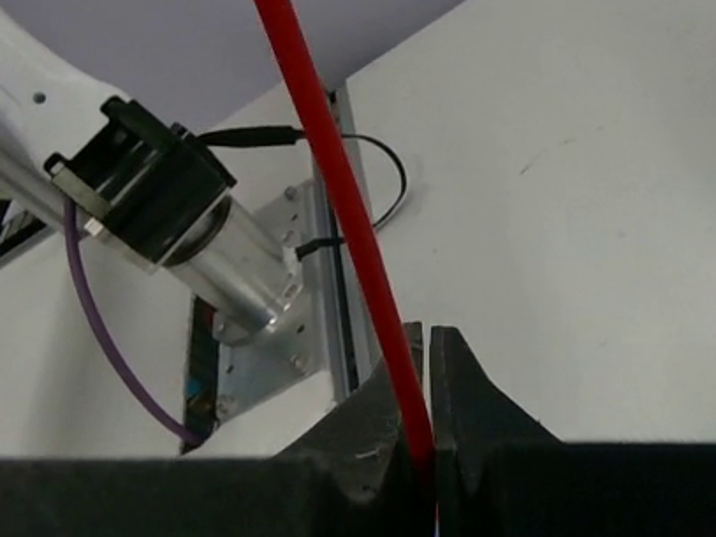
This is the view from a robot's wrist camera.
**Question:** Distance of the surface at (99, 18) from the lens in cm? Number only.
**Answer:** 66.8

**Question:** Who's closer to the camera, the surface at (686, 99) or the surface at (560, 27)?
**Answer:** surface at (686, 99)

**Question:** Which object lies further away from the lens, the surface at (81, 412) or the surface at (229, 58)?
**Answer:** surface at (229, 58)

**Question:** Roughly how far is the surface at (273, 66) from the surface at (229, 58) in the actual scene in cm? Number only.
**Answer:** 4.4

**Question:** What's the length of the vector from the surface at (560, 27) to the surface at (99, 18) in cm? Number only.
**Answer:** 43.0

